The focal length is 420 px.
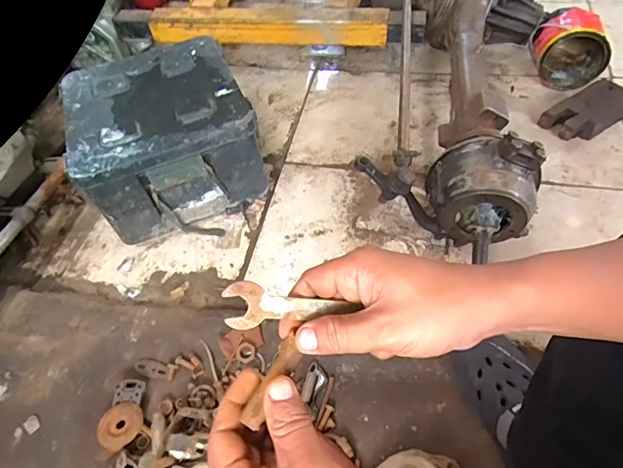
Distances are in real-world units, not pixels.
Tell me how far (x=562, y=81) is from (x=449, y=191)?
608 millimetres

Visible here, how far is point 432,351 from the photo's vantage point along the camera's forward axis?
24.6 centimetres

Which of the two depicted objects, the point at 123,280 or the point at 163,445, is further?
the point at 123,280

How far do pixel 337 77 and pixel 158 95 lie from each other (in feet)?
1.792

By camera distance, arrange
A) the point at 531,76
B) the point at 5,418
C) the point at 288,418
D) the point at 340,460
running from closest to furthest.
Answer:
the point at 288,418, the point at 340,460, the point at 5,418, the point at 531,76

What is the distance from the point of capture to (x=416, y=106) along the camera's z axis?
110.4cm

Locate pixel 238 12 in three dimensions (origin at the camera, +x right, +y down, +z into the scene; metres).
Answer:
(-0.190, -0.579, 1.094)

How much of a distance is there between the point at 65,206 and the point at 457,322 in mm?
995

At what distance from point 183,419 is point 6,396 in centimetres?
32.5

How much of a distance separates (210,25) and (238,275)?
0.696 metres

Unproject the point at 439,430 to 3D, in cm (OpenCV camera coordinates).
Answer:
(19.9, 30.6, 65.2)

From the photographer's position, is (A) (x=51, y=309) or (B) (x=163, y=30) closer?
(A) (x=51, y=309)

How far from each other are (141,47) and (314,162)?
643 mm

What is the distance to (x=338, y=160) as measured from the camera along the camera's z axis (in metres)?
1.019

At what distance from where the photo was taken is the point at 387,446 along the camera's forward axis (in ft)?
2.127

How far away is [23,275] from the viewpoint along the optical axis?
87.7 centimetres

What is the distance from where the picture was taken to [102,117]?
82.1 cm

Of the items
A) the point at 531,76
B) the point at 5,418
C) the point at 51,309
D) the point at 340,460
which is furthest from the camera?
the point at 531,76

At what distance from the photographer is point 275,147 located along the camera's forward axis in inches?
41.86

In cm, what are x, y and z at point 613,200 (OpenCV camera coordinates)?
(61.4, -6.9, 85.0)

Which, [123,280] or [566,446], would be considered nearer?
[566,446]

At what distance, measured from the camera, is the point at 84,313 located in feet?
2.618

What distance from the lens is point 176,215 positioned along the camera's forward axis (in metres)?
0.916
